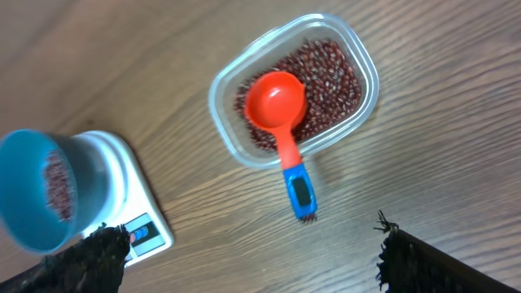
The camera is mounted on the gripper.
Does the scale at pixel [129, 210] lie on the left-hand or right-hand side of the gripper? Format: JSON

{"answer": "left"}

Does the orange scoop at pixel [275, 98] lie on the left-hand or right-hand side of the gripper? Format: JSON

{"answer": "right"}

Does the blue bowl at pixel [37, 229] lie on the left-hand or right-hand side of the gripper? Format: JSON

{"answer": "left"}

In this picture, how far from the camera is the orange scoop at pixel [275, 98]? Use centimeters. Format: JSON

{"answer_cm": 29.5}

